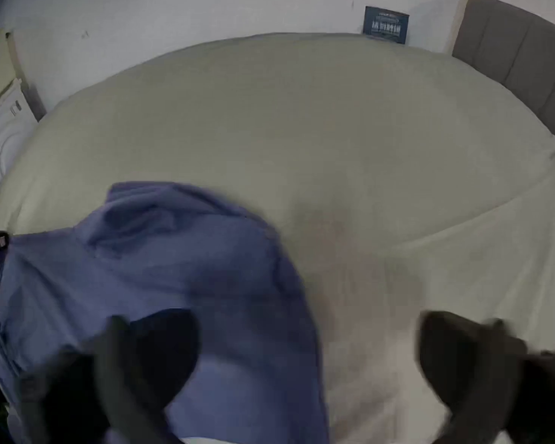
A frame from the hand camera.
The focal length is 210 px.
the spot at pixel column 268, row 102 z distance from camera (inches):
9
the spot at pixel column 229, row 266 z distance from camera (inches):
6
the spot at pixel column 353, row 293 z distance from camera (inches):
5
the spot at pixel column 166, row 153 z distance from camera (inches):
8
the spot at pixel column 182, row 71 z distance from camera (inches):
14
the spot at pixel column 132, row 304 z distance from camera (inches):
5
